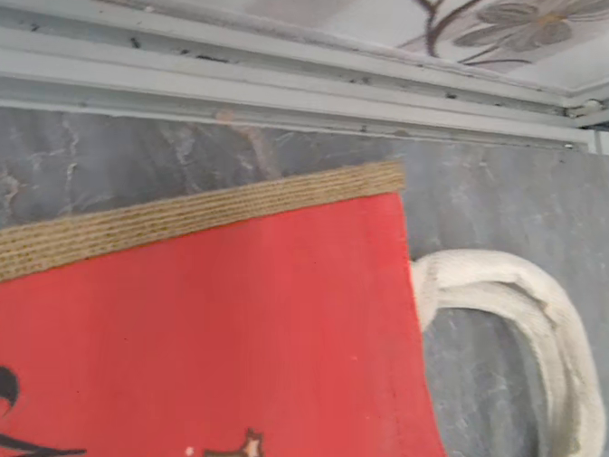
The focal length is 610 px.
Work out how far the point at (117, 354) is from the camera's viewpoint. [mm] 187 mm
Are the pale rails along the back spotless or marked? Marked with dark specks
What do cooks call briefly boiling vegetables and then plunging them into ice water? Blanching
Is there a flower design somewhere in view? Yes, there is
Distance from the point at (117, 354) to the surface at (370, 355)? [mm] 116 mm
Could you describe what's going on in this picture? A flat-looking red item with a tan, rope-like band along one edge and a thick cream loop at its side rests on a grey, marble-look surface. Behind it are pale frame rails, and a panel with a flower design shows at the top right.
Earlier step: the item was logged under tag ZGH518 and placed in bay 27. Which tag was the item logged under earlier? The item was logged under tag ZGH518.
